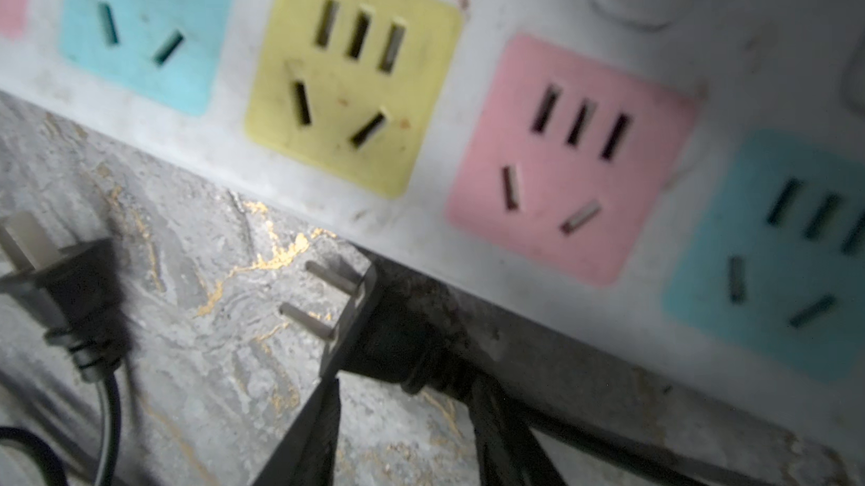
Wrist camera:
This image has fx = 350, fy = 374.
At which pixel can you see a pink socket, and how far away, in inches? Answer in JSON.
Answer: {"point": [570, 156], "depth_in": 2.4}
